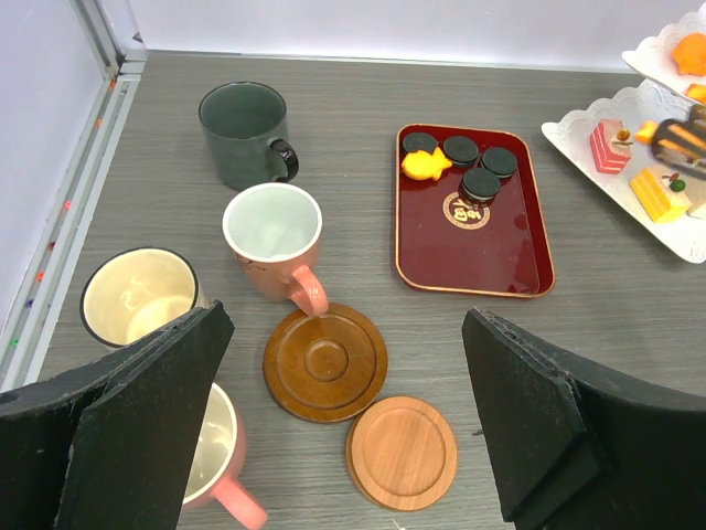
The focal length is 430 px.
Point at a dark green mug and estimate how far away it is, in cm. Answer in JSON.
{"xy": [244, 113], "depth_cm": 48.8}
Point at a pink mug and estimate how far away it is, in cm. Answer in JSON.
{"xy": [273, 218], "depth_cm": 40.3}
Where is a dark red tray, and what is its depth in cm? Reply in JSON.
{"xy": [493, 253], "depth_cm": 47.6}
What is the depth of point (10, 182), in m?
0.46
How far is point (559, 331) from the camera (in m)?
0.44
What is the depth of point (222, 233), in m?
0.47
